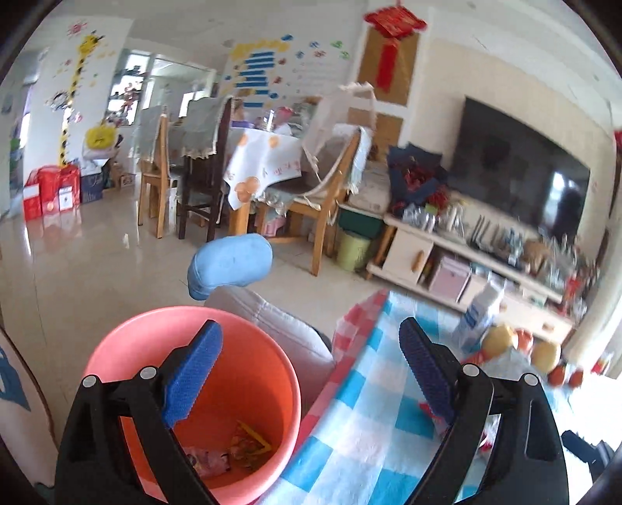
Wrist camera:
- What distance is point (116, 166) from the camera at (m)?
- 2.101 m
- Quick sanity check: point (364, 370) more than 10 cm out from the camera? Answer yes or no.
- yes
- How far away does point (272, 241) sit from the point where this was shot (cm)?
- 177.0 cm
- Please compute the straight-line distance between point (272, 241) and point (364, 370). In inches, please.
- 61.1 in
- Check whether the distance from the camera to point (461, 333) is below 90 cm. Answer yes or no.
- yes
